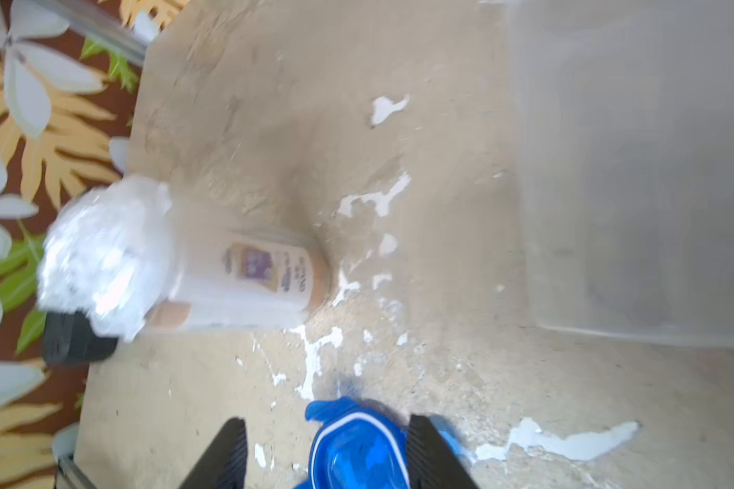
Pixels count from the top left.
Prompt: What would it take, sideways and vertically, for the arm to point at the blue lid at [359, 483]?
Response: right: 22 mm, then down: 143 mm

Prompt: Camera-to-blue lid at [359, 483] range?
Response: 223 mm

